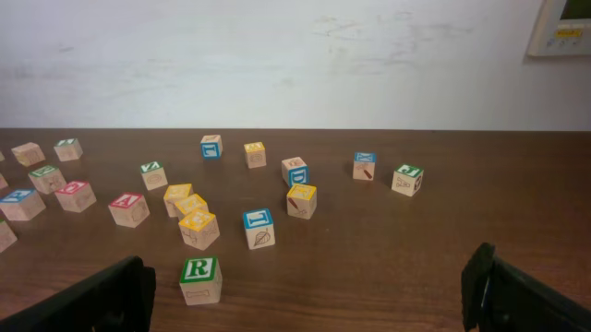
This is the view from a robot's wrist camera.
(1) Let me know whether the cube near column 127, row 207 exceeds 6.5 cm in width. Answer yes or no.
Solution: No
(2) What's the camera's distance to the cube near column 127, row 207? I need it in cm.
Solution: Roughly 36.7 cm from the viewpoint.
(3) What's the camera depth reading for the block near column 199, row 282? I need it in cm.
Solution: The camera is 26.7 cm from the block near column 199, row 282.
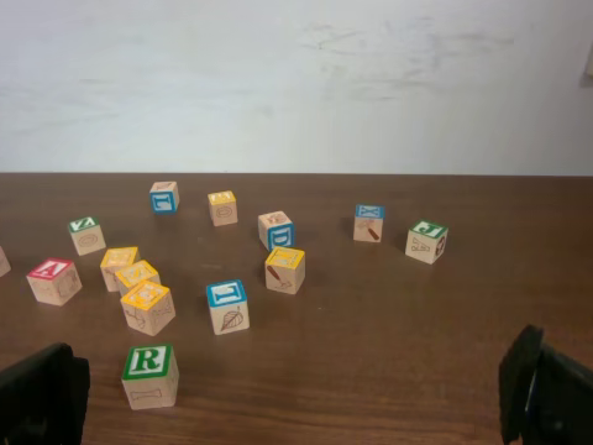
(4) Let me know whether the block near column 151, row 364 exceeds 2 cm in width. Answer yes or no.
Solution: Yes
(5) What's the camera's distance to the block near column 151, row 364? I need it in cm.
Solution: Roughly 27.6 cm from the viewpoint.
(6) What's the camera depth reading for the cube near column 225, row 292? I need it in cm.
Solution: The camera is 33.8 cm from the cube near column 225, row 292.
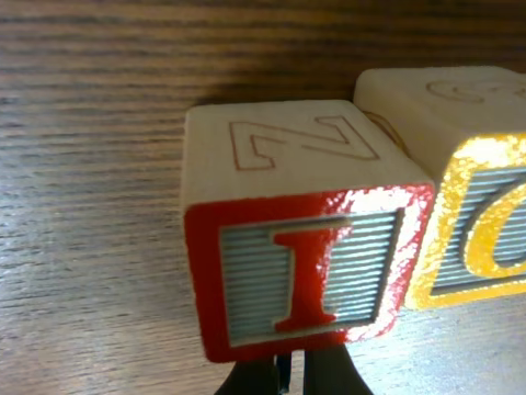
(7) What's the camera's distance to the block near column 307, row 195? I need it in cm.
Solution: Roughly 3.7 cm from the viewpoint.
